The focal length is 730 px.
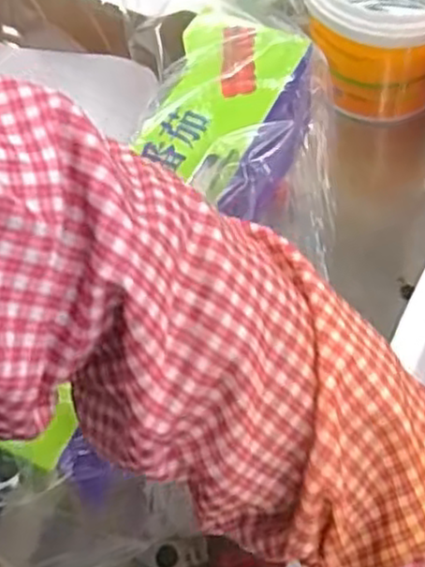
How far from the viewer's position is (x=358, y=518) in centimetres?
30.0

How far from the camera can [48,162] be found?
21.8 cm

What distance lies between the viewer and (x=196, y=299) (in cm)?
25.5

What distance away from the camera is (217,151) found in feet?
1.379

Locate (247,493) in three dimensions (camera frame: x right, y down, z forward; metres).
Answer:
(0.014, 0.074, 0.287)

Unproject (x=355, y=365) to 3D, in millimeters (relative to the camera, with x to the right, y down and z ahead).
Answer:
(55, 30, 285)

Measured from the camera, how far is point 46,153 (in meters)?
0.219

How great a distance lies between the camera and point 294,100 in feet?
1.412

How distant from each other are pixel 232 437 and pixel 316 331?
0.050m

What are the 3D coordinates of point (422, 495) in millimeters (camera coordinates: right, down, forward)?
(80, 78, 288)

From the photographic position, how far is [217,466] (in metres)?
0.274

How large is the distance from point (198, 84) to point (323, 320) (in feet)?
0.716

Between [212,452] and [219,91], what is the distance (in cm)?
24.9

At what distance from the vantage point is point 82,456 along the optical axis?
0.359 m

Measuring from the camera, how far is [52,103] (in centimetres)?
22.4

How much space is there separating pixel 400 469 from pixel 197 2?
34.8 centimetres
